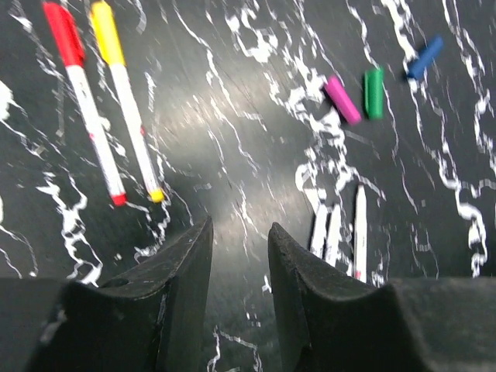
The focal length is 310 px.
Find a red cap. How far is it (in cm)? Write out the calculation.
Pixel: (64, 32)
Edge pixels: (54, 38), (76, 30)
Apparent size = sqrt((76 - 54)^2 + (38 - 30)^2) = 23 px
Physical size: about 1.6 cm
Depth = focal length * physical size / apparent size = 310 * 1.6 / 23 = 21.6 cm
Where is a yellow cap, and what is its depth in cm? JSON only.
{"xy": [107, 32], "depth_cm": 20.8}
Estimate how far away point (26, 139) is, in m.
0.212
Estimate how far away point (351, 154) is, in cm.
26.7
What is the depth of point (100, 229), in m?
0.228
